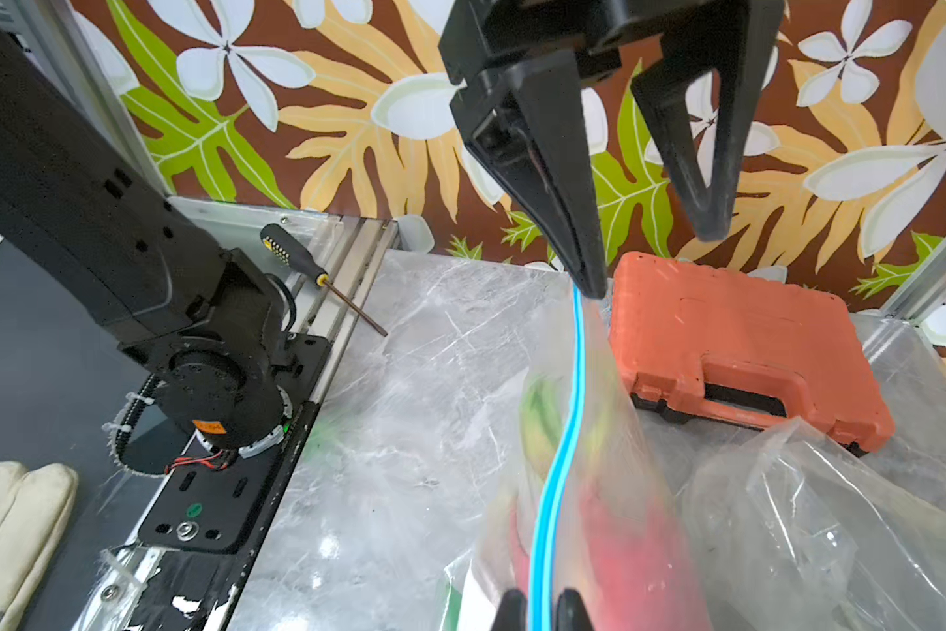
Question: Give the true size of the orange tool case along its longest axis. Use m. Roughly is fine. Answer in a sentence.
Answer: I'd say 0.27 m.

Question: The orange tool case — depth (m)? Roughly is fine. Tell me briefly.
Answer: 0.44 m, roughly.

